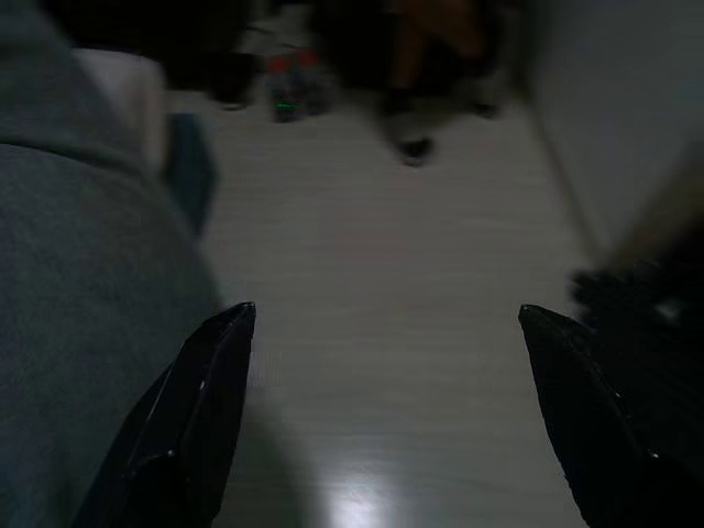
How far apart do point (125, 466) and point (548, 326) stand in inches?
3.32

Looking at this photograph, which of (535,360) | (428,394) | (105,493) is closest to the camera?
(105,493)

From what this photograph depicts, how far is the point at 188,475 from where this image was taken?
0.228 ft

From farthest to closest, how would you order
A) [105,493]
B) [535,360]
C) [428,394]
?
[428,394] > [535,360] > [105,493]

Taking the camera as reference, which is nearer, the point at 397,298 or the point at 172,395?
the point at 172,395

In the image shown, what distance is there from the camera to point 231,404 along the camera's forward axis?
0.296ft

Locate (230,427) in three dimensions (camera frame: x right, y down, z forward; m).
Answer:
(-0.024, 0.034, 0.089)

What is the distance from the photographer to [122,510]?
0.061 meters

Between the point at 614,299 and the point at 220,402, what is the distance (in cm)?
94.8

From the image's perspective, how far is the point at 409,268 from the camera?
0.948 m

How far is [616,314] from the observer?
855 millimetres

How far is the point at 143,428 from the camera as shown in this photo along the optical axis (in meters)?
0.071

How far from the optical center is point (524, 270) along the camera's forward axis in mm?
925

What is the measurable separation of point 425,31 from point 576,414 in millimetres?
988

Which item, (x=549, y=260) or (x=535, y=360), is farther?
(x=549, y=260)

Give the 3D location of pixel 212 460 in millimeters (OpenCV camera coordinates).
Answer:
(-25, 36, 79)

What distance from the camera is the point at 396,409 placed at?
0.815 m

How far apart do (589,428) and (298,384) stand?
31.89 inches

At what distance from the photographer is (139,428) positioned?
7.1cm

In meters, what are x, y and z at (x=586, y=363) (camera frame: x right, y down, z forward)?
(0.043, 0.019, 0.081)

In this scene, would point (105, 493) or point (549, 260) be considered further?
point (549, 260)

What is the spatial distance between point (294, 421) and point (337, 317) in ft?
0.706

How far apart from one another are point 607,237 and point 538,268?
0.464ft
